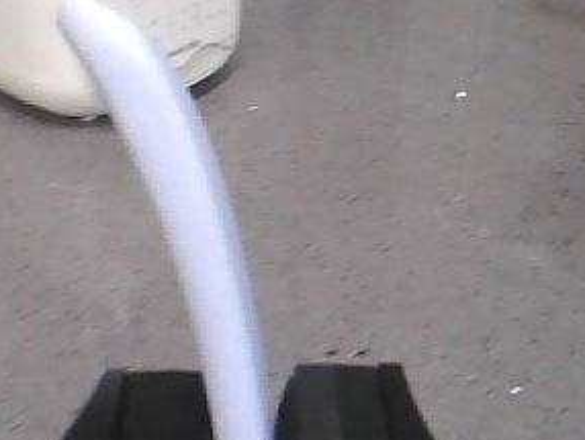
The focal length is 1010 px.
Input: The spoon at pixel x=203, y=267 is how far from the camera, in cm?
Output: 10.0
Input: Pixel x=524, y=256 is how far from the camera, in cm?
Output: 67.2
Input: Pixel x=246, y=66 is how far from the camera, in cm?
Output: 91.3
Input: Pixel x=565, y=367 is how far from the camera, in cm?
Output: 58.5
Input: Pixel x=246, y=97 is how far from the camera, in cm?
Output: 86.5
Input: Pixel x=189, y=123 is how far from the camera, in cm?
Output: 9.8
